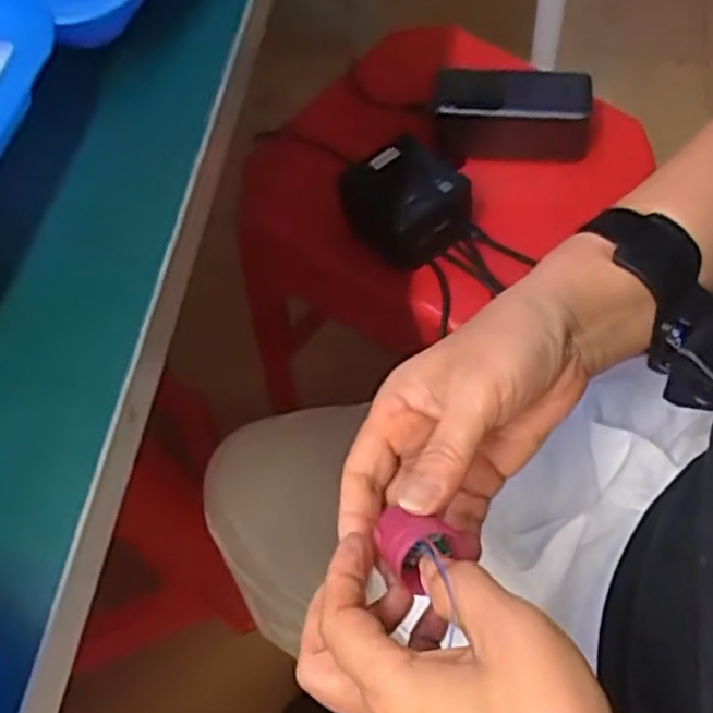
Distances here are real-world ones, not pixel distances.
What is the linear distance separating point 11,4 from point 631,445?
368 mm

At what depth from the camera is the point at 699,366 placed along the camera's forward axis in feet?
1.118

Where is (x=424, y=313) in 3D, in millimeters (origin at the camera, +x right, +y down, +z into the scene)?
(60, -29, 637)

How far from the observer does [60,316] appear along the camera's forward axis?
0.350 m

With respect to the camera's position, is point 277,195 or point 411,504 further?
point 277,195

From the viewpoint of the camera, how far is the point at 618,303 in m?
0.355

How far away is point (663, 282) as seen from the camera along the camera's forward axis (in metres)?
0.357

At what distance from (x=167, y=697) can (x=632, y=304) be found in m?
0.830

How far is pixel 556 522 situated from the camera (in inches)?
17.83

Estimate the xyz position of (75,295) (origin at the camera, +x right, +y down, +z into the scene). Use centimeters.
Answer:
(-10.9, -1.9, 35.5)

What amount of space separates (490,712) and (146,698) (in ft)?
2.749

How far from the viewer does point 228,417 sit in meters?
1.123

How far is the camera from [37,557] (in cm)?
27.9

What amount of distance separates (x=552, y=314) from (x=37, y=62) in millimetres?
228

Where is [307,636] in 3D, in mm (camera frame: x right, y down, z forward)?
(-17, 111, 297)

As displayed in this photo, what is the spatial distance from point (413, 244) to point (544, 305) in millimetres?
311

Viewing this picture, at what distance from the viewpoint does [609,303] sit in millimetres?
354

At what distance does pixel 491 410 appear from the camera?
0.316 meters

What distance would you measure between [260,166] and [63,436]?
0.457 m

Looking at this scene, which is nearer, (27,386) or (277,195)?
(27,386)
